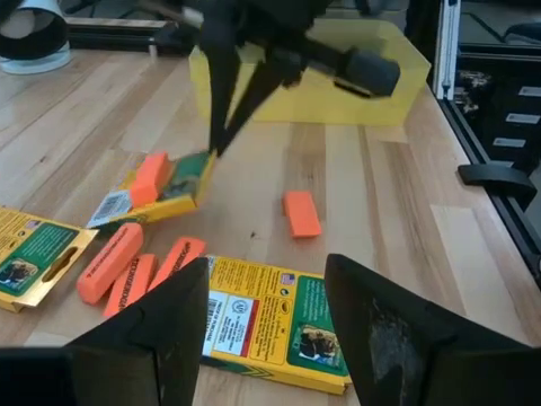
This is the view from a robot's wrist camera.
The distance from the fingertips to the crayon box seen at 157,197 is 0.177 meters.
